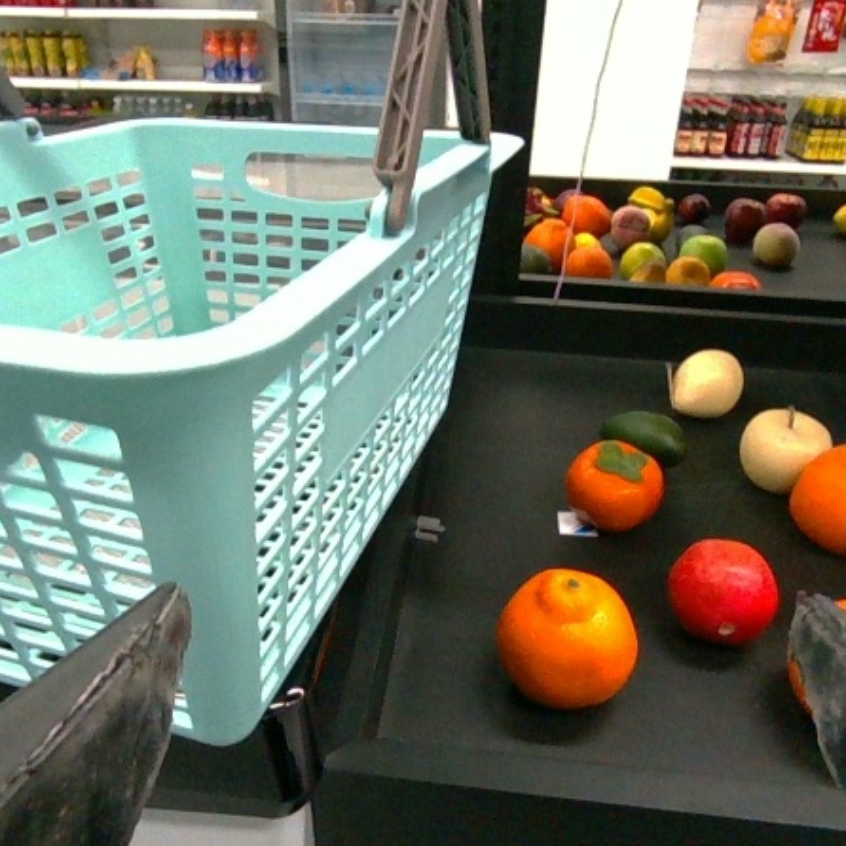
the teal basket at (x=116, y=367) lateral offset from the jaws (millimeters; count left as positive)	79
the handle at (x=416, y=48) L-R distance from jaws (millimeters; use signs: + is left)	10
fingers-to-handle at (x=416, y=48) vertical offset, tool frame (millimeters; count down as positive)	-61
